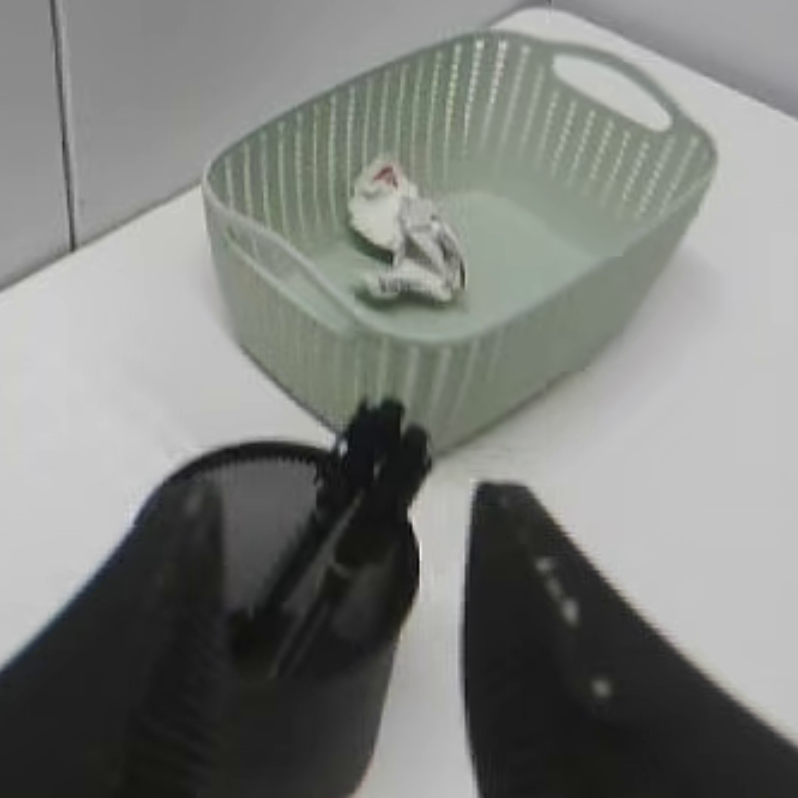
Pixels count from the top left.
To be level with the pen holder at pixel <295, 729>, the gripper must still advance 5.7 inches.
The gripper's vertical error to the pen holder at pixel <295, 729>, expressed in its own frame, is 5.9 inches down.
